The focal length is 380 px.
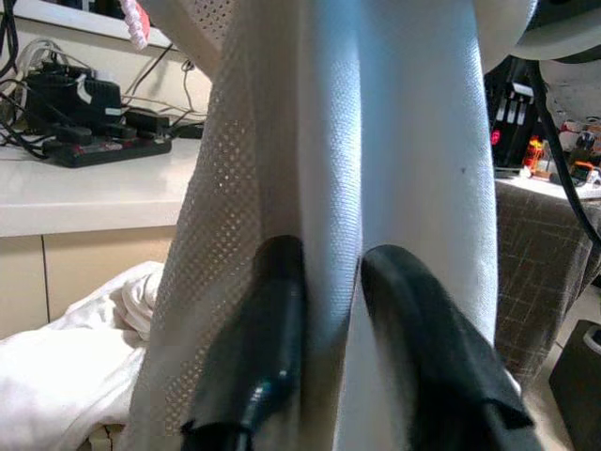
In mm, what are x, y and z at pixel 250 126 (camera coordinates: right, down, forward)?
(-14, -26, 99)

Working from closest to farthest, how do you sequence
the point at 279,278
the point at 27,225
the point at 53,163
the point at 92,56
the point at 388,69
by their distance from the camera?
1. the point at 279,278
2. the point at 388,69
3. the point at 27,225
4. the point at 53,163
5. the point at 92,56

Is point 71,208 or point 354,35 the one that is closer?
point 354,35

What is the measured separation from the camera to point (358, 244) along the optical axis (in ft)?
0.29

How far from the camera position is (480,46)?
0.385 feet

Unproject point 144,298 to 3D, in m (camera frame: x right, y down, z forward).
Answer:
(-0.154, 0.070, 0.367)

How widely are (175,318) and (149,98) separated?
3.110ft

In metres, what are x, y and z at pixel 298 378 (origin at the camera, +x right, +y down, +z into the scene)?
(-0.001, 0.025, 0.062)

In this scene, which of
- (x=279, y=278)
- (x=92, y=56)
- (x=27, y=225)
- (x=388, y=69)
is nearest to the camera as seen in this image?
(x=279, y=278)

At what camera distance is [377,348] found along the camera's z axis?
8.0cm

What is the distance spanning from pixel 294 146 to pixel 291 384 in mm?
58

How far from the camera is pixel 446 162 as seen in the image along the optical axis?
0.11m

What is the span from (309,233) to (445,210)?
4.8cm

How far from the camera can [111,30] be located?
821 mm

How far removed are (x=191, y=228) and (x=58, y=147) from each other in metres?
0.57

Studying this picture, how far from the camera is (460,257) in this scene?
0.11m

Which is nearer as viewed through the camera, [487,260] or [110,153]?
[487,260]

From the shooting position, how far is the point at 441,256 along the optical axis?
0.11 metres

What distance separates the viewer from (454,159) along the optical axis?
10.8 centimetres

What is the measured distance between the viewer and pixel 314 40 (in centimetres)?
8.7

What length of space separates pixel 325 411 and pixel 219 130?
7.3cm

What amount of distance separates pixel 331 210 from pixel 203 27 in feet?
0.34

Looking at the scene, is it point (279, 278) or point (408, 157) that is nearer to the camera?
point (279, 278)
